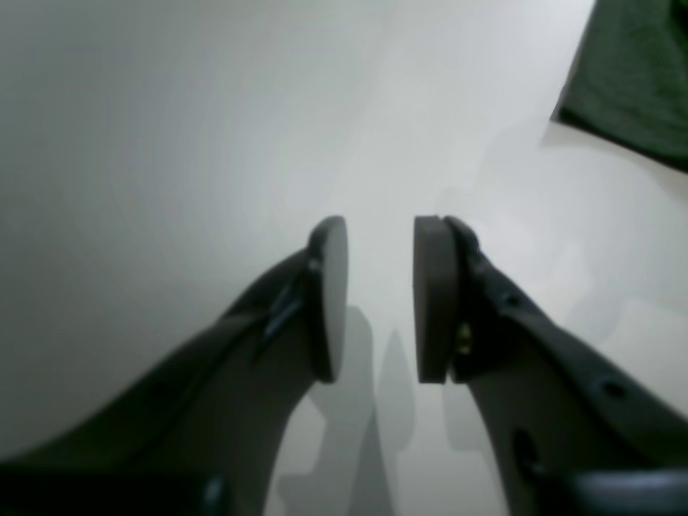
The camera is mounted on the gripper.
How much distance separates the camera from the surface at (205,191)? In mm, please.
The estimated depth of the surface at (205,191) from the camera is 200 millimeters.
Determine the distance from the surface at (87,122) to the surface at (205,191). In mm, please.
As the crow flies, the surface at (87,122) to the surface at (205,191) is 81 millimeters.
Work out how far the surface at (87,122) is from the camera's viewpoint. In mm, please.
The camera is separated from the surface at (87,122) by 221 millimeters.
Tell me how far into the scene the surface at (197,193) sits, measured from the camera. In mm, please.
The surface at (197,193) has a depth from the camera of 200 millimeters.
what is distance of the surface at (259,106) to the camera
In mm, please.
The distance between the lens and the surface at (259,106) is 208 millimeters.
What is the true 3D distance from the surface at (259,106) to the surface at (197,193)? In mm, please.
Between the surface at (259,106) and the surface at (197,193), the distance is 55 millimeters.
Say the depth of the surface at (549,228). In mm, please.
The distance between the lens and the surface at (549,228) is 168 millimeters.
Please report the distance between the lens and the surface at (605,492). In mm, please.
From the lens, the surface at (605,492) is about 36 millimeters away.
